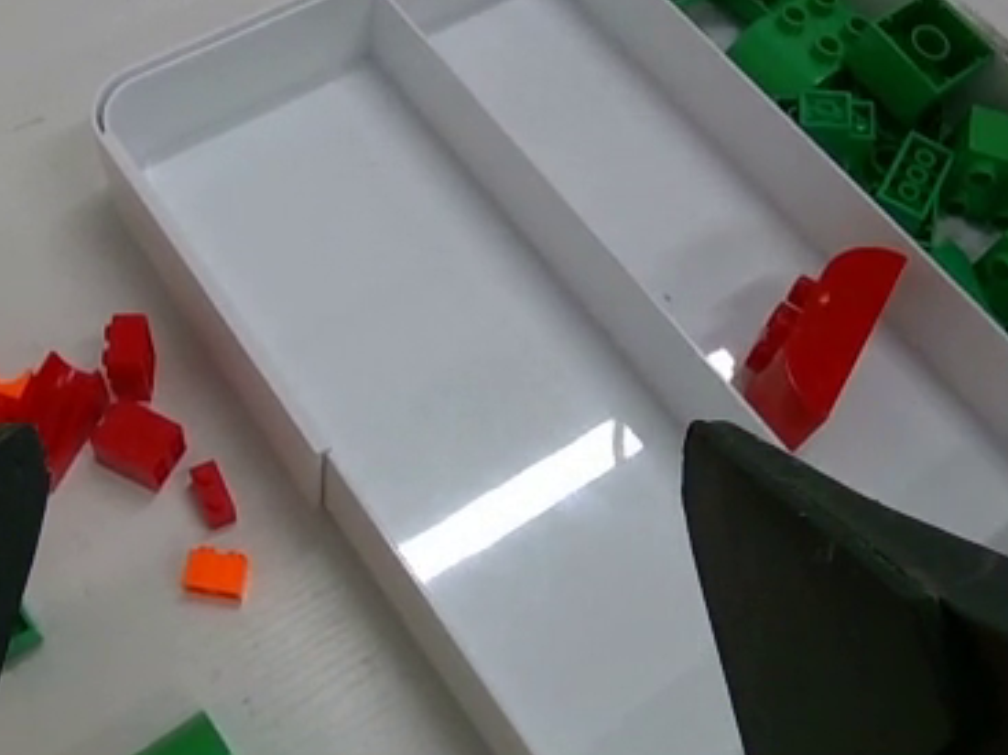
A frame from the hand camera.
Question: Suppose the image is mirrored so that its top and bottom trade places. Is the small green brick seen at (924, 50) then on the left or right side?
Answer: right

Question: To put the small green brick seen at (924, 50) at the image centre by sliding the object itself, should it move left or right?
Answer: left

